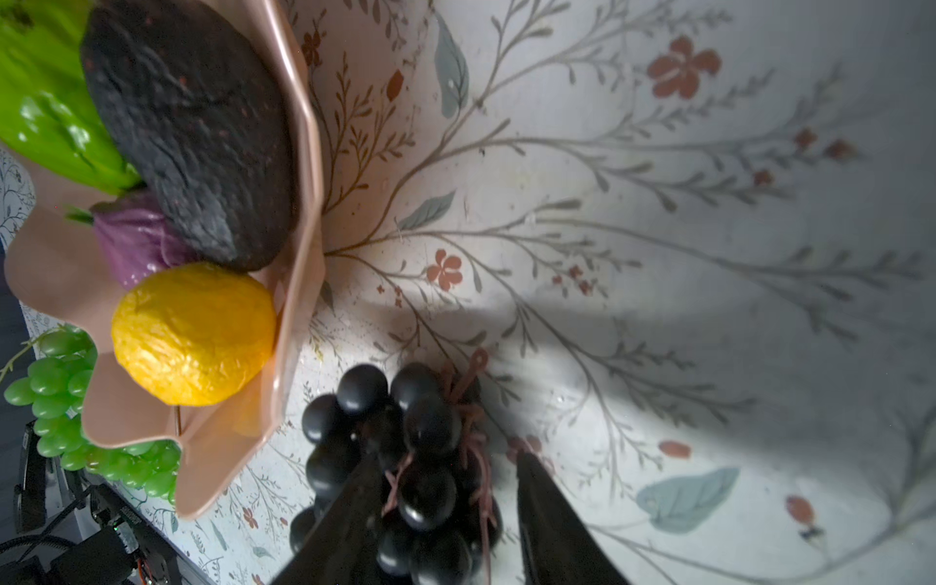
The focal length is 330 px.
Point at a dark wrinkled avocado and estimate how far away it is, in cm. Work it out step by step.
Pixel: (186, 96)
Opposite edges: (135, 166), (270, 73)
Size in the image = √((270 − 135)² + (166 − 73)²) = 164 px
True size ≈ 5.4 cm
Distance = focal length × true size ÷ size in the image = 330 × 5.4 ÷ 164 = 10.9 cm
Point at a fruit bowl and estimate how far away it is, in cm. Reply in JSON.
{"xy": [118, 419], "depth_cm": 17.1}
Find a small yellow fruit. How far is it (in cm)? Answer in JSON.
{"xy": [193, 325], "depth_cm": 11.5}
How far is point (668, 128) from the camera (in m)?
0.09
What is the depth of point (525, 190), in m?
0.11
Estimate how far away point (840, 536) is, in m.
0.09
